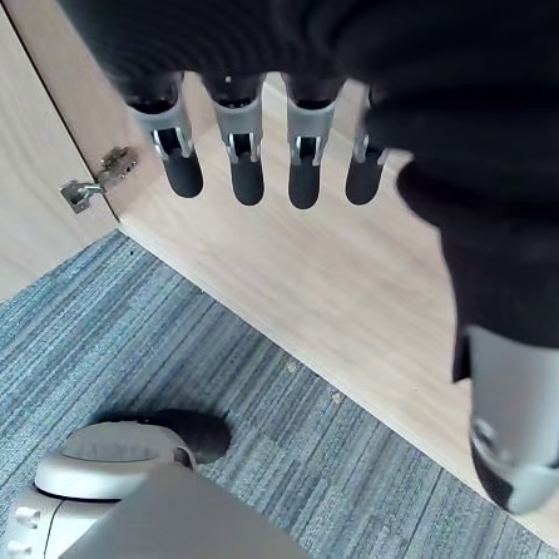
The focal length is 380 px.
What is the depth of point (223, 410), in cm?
56.6
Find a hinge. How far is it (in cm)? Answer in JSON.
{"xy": [118, 163], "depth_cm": 47.8}
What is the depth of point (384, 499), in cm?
55.9
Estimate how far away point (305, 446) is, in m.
0.567
